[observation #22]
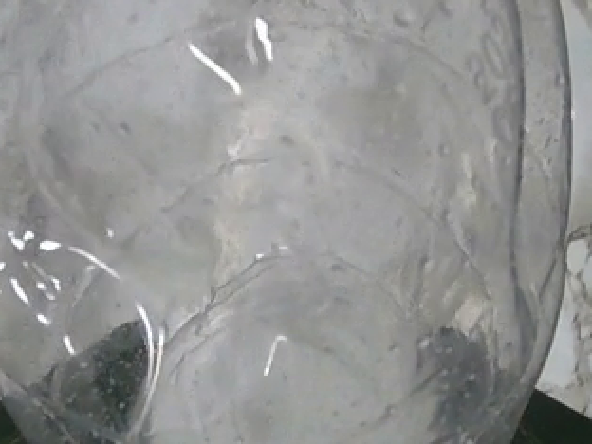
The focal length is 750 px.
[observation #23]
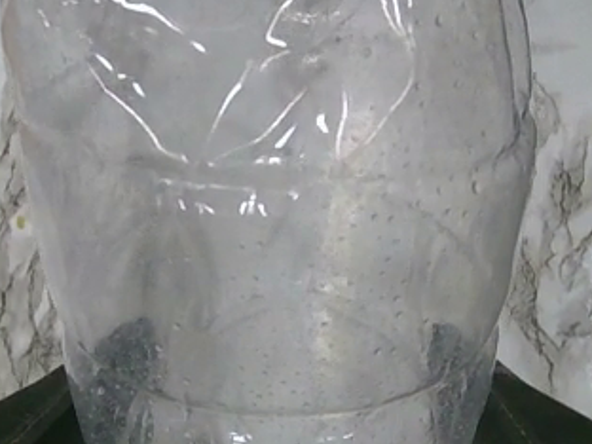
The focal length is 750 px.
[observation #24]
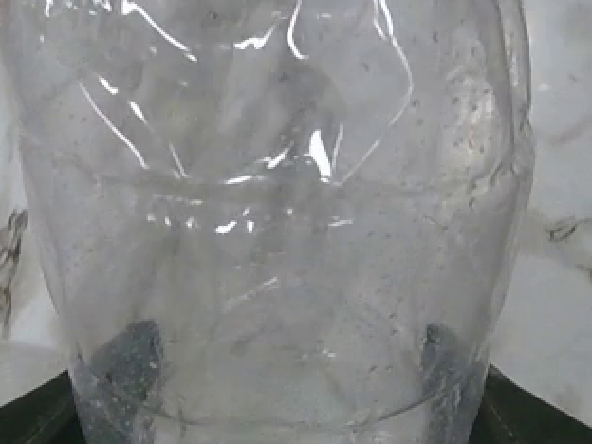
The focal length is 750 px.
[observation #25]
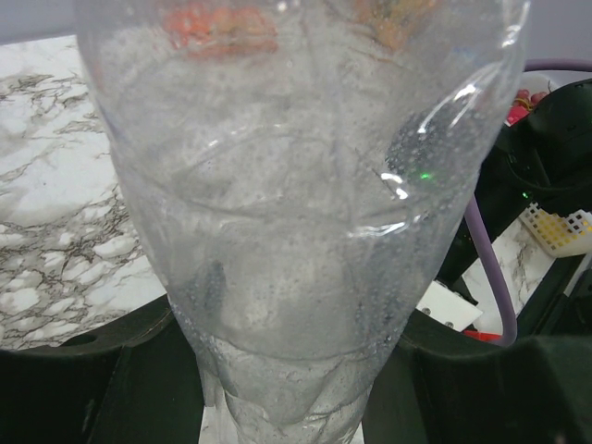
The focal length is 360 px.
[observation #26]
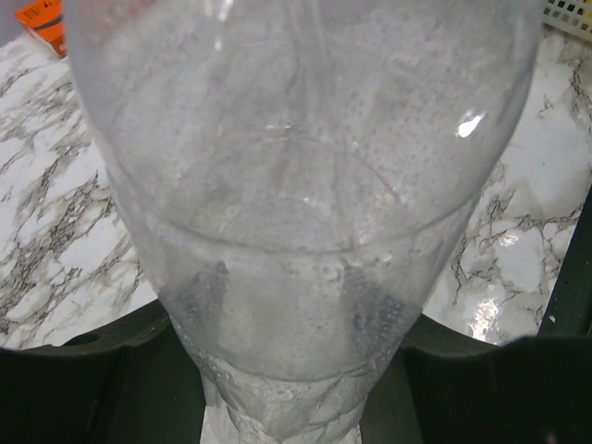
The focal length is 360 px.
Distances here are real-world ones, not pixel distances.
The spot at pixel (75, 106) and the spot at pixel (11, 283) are 21.6cm apart.
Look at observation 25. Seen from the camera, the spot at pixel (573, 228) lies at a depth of 52.3cm.
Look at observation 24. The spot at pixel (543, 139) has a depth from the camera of 33.1cm.
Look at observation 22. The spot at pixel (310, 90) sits 35.0cm from the camera.
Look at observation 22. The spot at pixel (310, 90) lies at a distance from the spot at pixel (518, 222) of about 11.5cm.
